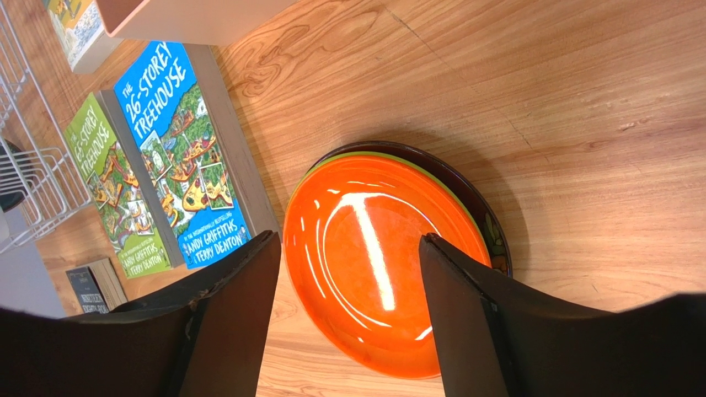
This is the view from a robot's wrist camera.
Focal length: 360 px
In the camera view, which side of the green book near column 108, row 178, right or left, faces away from the gripper?
left
Sweeping your eyes across from the left edge, would the green book be seen after or before the midpoint?
before
